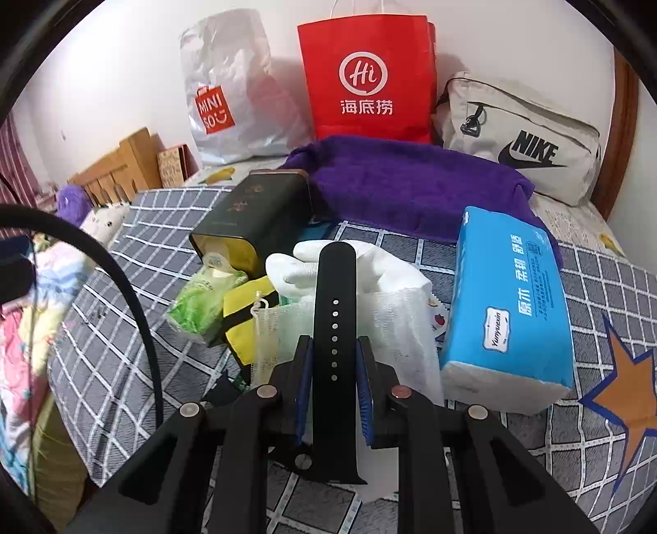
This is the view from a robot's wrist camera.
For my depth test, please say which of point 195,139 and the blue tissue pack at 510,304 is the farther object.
point 195,139

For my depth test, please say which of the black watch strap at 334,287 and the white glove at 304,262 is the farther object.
the white glove

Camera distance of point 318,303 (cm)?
12.4 cm

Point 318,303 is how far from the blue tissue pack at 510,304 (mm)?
113 mm

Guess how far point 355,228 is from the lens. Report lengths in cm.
27.3 cm

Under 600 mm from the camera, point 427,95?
yes

